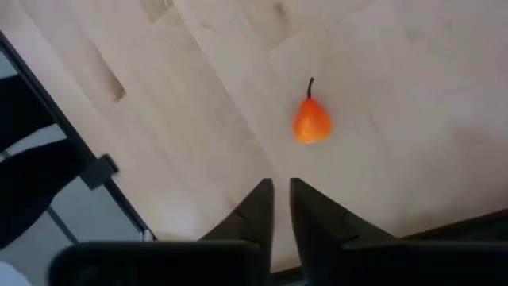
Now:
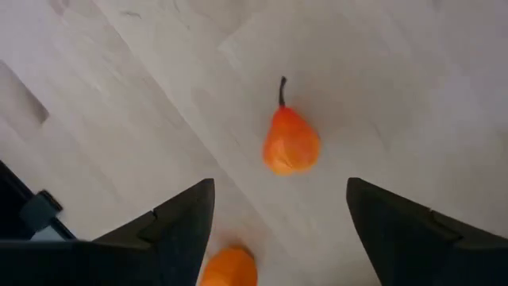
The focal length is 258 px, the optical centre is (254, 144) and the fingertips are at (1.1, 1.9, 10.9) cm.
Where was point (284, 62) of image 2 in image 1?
[312, 68]
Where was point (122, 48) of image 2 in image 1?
[195, 50]
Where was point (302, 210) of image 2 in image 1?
[315, 175]
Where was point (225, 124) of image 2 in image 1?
[264, 107]
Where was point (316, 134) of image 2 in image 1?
[330, 118]
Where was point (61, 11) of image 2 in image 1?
[154, 20]
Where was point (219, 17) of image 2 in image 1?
[270, 34]
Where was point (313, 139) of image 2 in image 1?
[329, 120]
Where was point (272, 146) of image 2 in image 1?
[301, 123]
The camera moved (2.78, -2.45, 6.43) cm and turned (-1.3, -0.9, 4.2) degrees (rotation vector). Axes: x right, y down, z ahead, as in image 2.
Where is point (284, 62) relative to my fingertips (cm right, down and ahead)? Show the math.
In image 1: (312, 68)
Lens distortion: small
Without the rotation = (312, 68) rotated by (1.3, 0.9, -4.2) degrees = (311, 57)
Disparity in x = 311 − 284 = 27 px
Pixels from centre = 311 − 254 = 57 px
Depth = (focal length × move right − pixels from centre × move ahead) ÷ disparity = (258 × 2.78 − 57 × 6.43) ÷ 27 = (717.24 − 366.51) ÷ 27 = 350.73 ÷ 27 = 13.0 cm
Right of the camera = (x − centre x) × depth ÷ focal length = (284 − 254) × 13.0 ÷ 258 = 1.5 cm
Down from the camera = (y − centre y) × depth ÷ focal length = (62 − 144) × 13.0 ÷ 258 = -4.1 cm
From the fingertips = (right, down, depth) − fingertips = (1.5, -4.1, 13.0) − (1.1, 1.9, 10.9) = (0.4, -6.0, 2.1) cm
Would closing now pinch that exact spot? no
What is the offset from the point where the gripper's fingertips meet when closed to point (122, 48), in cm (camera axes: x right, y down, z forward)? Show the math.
In image 1: (195, 50)
Lens distortion: small
Without the rotation = (195, 50) rotated by (1.3, 0.9, -4.2) degrees = (192, 48)
Disparity in x = 192 − 122 = 70 px
Pixels from centre = 192 − 254 = -62 px
Depth = (focal length × move right − pixels from centre × move ahead) ÷ disparity = (258 × 2.78 − (-62) × 6.43) ÷ 70 = (717.24 − (-398.66)) ÷ 70 = 1115.9 ÷ 70 = 15.9 cm
Right of the camera = (x − centre x) × depth ÷ focal length = (122 − 254) × 15.9 ÷ 258 = -8.1 cm
Down from the camera = (y − centre y) × depth ÷ focal length = (48 − 144) × 15.9 ÷ 258 = -5.9 cm
From the fingertips = (right, down, depth) − fingertips = (-8.1, -5.9, 15.9) − (1.1, 1.9, 10.9) = (-9.2, -7.8, 5.0) cm
Would closing now pinch that exact spot? no
